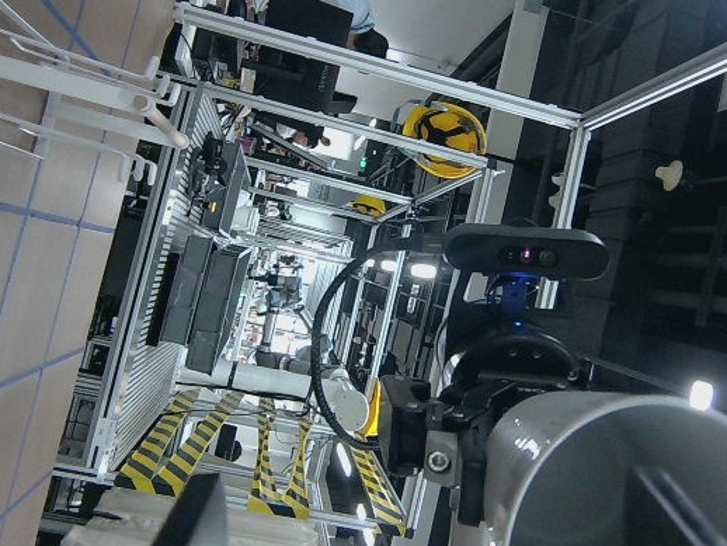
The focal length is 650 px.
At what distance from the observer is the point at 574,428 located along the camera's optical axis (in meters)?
0.238

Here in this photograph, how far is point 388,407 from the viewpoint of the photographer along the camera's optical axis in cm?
31.3

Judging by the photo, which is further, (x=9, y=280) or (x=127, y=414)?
(x=127, y=414)

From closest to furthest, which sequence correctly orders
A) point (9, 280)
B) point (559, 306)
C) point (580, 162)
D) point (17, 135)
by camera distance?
point (559, 306), point (17, 135), point (9, 280), point (580, 162)

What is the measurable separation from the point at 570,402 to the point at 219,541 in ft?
0.529

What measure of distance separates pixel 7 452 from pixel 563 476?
3.187ft

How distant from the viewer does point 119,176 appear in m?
1.172

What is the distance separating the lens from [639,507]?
139 mm

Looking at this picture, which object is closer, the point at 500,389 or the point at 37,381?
the point at 500,389

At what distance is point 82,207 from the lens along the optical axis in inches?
41.48

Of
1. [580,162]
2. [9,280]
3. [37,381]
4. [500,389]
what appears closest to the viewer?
[500,389]

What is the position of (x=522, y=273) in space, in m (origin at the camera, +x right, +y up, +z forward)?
(0.085, 0.000, 0.346)

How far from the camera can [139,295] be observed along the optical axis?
5.824ft

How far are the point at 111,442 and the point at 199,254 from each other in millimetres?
586

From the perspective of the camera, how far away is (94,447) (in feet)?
5.885

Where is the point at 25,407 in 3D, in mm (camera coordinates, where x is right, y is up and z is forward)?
(-525, -209, 1027)

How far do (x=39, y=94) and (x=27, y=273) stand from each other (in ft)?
0.816

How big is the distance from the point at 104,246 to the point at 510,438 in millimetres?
1136

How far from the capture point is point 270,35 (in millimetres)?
1323

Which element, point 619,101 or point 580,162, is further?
point 580,162

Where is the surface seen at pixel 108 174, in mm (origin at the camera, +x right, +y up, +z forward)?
(-451, 174, 1154)

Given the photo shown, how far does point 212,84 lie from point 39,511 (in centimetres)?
119.1

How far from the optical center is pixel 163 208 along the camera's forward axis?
1777 mm
